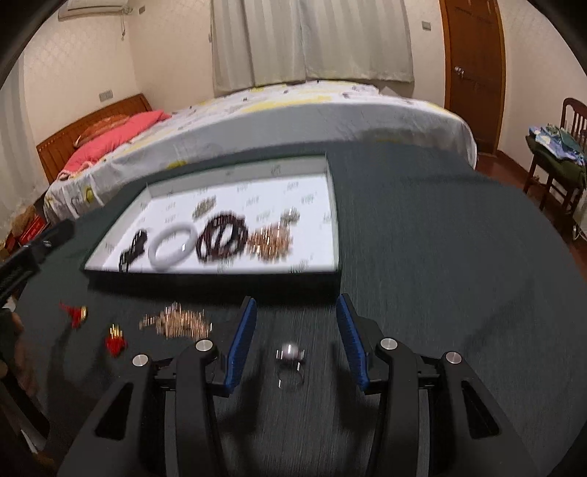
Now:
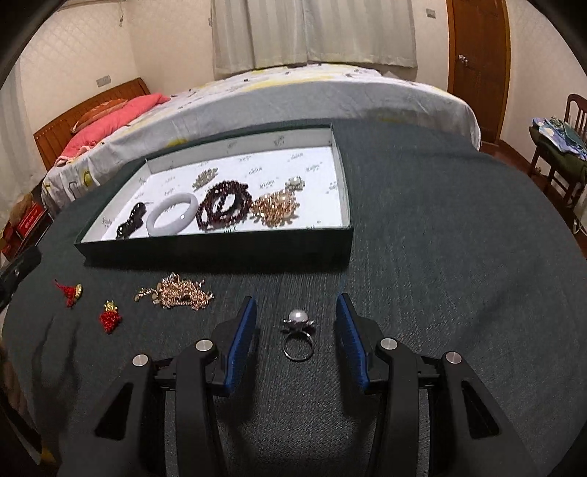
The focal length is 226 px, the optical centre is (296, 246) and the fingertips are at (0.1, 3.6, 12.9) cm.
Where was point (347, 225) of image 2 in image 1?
[337, 263]
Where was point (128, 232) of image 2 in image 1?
[131, 259]
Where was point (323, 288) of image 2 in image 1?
[314, 322]
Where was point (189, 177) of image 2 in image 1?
[189, 205]
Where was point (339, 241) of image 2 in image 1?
[329, 278]
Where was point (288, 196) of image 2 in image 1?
[282, 231]
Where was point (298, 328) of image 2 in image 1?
[290, 359]
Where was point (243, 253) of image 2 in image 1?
[240, 288]
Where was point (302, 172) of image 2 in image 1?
[297, 203]
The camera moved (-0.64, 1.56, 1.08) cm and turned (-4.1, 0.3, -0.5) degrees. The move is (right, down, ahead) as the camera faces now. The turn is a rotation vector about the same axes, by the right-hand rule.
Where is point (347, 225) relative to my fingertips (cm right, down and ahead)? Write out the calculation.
In image 1: (337, 263)
Lens distortion: small
Corrected for the turn = (337, 263) rotated by (4.1, -0.3, 0.5) degrees = (336, 247)
Disparity in y = 247 - 225 = 22 px
Pixels from centre = 247 - 246 = 1 px
Depth = (focal length × move down - pixels from centre × move ahead) / disparity = (226 × 1.56 - 1 × 1.08) / 22 = (352.56 - 1.08) / 22 = 351.48 / 22 = 16.0 cm
Right of the camera = (x - centre x) × depth / focal length = (347 - 296) × 16.0 / 226 = 3.6 cm
Down from the camera = (y - centre y) × depth / focal length = (225 - 246) × 16.0 / 226 = -1.5 cm
Offset = (right, down, depth) - fingertips = (3.6, -1.5, 16.0) - (0.1, 3.6, 12.9) = (3.5, -5.1, 3.1) cm
Between the fingers? no
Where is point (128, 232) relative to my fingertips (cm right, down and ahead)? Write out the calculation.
In image 1: (131, 259)
Lens distortion: too large to triangulate
Estimated depth ≈ 22.2 cm
Right of the camera ≈ -20.7 cm
Down from the camera ≈ -1.8 cm
Offset = (right, down, depth) - fingertips = (-20.7, -1.8, 22.2) - (0.1, 3.6, 12.9) = (-20.8, -5.4, 9.3) cm
Between the fingers? no
